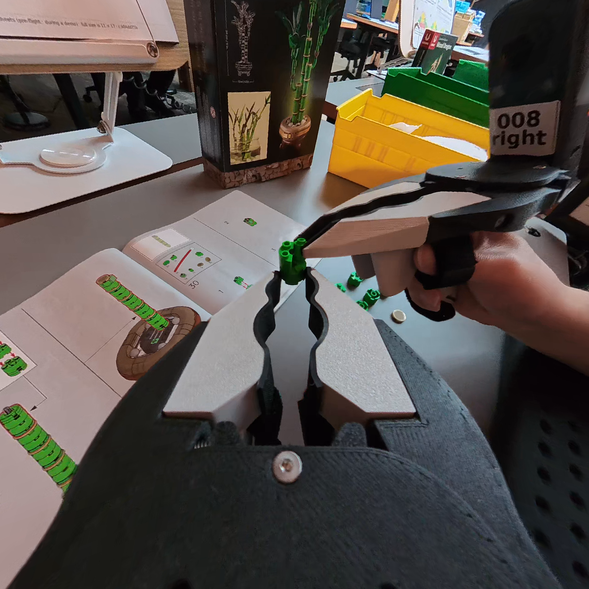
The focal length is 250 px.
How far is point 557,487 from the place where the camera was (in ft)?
0.592

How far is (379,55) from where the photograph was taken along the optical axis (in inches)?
161.11

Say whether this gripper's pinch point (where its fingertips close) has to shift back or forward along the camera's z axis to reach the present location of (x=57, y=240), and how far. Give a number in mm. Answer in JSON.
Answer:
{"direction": "forward", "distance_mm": 112}

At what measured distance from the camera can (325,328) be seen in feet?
0.297

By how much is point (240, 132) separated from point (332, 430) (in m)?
0.371

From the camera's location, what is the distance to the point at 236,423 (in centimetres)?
7.0

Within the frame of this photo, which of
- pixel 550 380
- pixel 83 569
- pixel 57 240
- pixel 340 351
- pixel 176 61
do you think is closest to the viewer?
pixel 83 569

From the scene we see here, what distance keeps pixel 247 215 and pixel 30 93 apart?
2.896m

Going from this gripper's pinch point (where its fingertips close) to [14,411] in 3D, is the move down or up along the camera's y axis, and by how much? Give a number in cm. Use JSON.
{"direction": "down", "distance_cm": 9.5}

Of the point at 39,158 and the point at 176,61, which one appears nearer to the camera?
the point at 176,61

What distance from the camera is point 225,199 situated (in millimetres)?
363

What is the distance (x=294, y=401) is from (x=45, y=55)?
370 millimetres

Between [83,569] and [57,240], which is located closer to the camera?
[83,569]

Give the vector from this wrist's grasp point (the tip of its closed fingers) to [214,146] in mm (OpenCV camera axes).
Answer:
(-110, -192, 191)

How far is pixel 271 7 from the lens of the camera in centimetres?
26.7

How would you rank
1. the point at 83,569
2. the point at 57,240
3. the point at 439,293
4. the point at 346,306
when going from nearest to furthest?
the point at 83,569 < the point at 346,306 < the point at 439,293 < the point at 57,240

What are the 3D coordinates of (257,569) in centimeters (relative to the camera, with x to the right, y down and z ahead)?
(-0.6, 4.3, 3.8)

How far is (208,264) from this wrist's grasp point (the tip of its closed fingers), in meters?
0.158

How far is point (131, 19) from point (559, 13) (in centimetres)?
36.4

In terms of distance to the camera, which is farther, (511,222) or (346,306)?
(511,222)

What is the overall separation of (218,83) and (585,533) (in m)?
0.505

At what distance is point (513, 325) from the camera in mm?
198

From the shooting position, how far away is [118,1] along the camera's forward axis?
25.0 cm

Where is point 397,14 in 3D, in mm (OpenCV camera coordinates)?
(1608, -4377, 3860)

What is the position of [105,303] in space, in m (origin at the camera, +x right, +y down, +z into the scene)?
(-0.169, 0.008, 0.221)

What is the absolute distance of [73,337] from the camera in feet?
0.670
